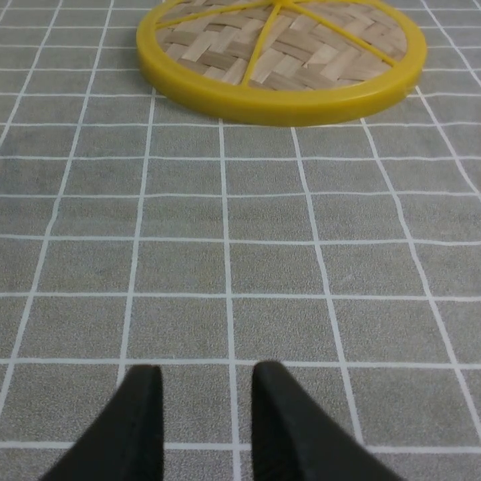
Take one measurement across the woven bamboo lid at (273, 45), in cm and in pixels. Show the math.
Actual size: about 18.7 cm
Opposite edges: (159, 45), (407, 45)
Size in pixels = 407 - 159 = 248 px
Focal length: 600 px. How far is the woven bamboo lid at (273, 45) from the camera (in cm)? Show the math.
Distance = focal length * actual size / size in pixels = 600 * 18.7 / 248 = 45.2 cm
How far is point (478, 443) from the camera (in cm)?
23.9
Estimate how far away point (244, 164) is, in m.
0.385
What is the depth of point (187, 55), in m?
0.450
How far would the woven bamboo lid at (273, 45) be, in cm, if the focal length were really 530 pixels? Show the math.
Distance = focal length * actual size / size in pixels = 530 * 18.7 / 248 = 40.0 cm
